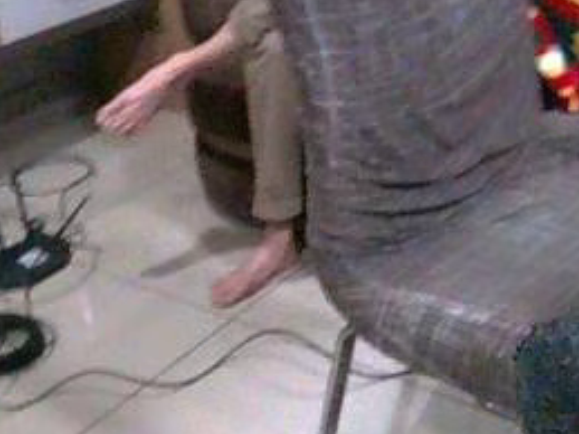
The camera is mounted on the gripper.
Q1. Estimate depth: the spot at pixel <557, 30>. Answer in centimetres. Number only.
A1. 116.6

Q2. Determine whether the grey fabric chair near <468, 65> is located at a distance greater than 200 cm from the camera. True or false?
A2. False

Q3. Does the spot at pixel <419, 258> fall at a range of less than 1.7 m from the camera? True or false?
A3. True

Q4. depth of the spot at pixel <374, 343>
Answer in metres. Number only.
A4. 0.889

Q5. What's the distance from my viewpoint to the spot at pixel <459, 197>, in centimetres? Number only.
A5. 99.0

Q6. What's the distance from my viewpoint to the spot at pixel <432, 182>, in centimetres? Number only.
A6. 96.3

